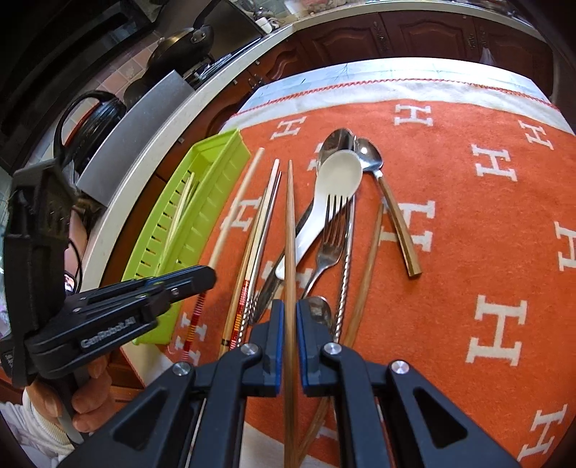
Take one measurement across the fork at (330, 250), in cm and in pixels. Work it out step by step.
Actual size ≈ 1.9 cm
Endpoints: (319, 247), (342, 253)
Size in the image = √((342 − 319)² + (253 − 247)²) = 24 px
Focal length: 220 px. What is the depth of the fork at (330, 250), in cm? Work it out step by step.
Depth = focal length × actual size / size in the image = 220 × 1.9 / 24 = 17.4 cm
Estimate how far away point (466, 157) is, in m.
0.143
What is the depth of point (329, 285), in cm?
16.3
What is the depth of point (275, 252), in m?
0.201
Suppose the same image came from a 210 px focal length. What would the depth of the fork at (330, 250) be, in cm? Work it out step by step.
Depth = focal length × actual size / size in the image = 210 × 1.9 / 24 = 16.6 cm
